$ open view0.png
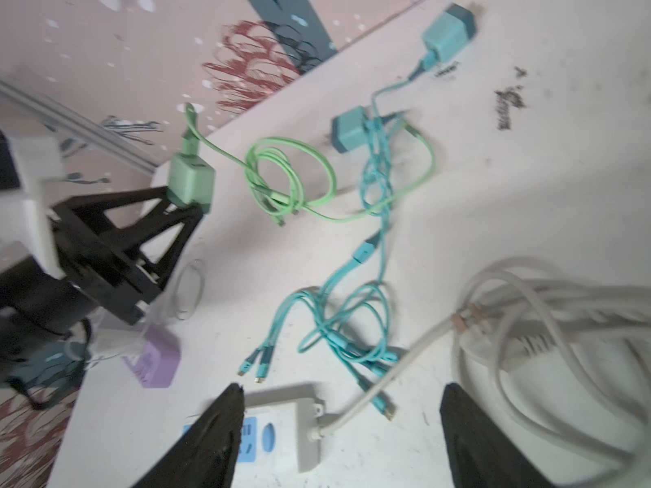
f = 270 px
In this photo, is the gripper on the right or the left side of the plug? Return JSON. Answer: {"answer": "right"}
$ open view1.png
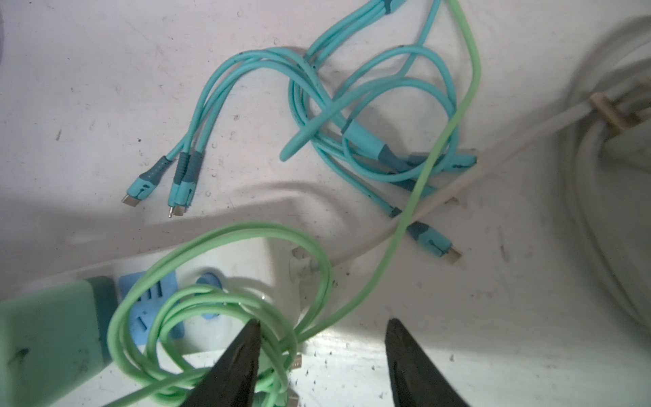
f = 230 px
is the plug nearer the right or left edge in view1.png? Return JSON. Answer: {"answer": "left"}
